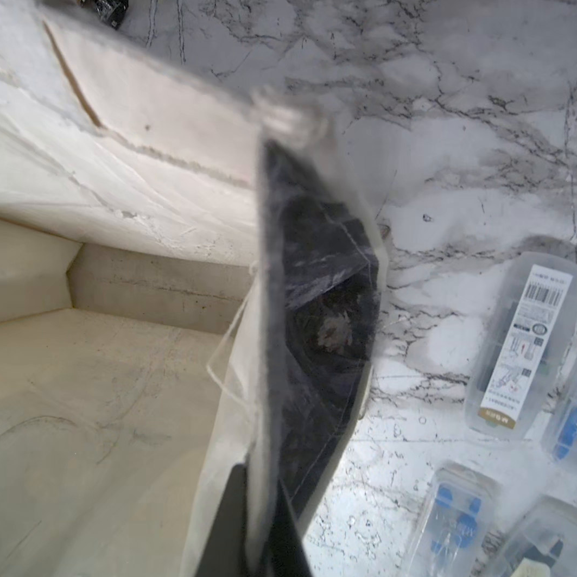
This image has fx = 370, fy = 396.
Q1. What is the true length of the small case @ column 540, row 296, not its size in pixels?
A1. 13.4 cm

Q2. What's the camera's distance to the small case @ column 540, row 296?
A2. 26.9 cm

